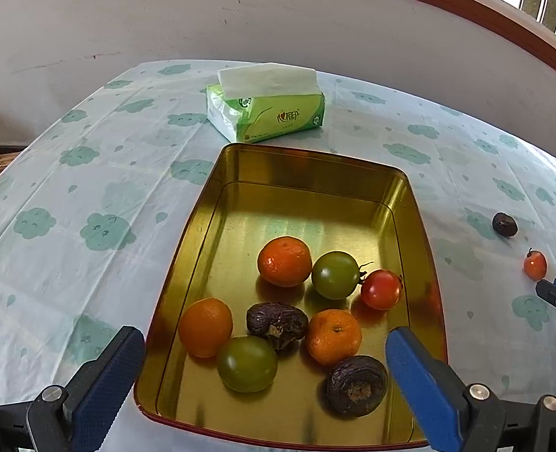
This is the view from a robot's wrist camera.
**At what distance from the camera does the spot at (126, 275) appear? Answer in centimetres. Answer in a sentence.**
The depth of the spot at (126, 275) is 22.6 centimetres.

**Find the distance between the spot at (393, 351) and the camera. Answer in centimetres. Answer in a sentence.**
In camera coordinates, the spot at (393, 351) has a depth of 10.1 centimetres.

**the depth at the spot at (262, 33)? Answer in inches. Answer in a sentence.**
Relative to the camera, the spot at (262, 33) sits at a depth of 28.7 inches.

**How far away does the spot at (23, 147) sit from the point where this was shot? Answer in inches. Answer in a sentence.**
The z-distance from the camera to the spot at (23, 147) is 47.7 inches.

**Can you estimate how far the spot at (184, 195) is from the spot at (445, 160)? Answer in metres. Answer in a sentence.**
The 3D distance between the spot at (445, 160) and the spot at (184, 195) comes to 0.368 metres.

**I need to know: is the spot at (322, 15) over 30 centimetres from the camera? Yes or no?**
yes

